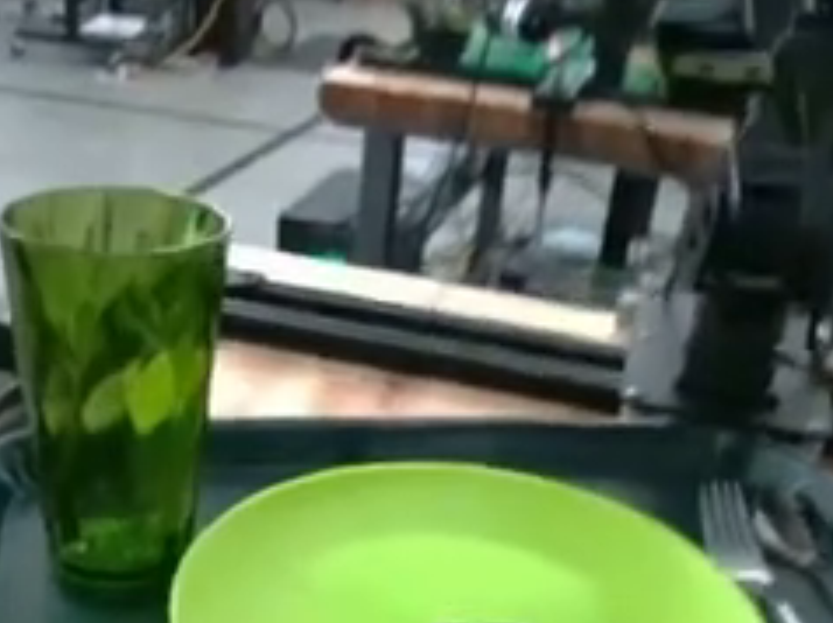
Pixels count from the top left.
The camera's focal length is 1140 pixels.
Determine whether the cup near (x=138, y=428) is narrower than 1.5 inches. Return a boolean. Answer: false
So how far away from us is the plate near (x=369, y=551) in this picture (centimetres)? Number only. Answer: 53.0
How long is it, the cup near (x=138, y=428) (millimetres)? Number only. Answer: 171
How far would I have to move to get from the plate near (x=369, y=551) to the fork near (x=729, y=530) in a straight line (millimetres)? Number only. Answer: 193
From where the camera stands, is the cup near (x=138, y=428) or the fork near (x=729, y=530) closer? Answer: cup
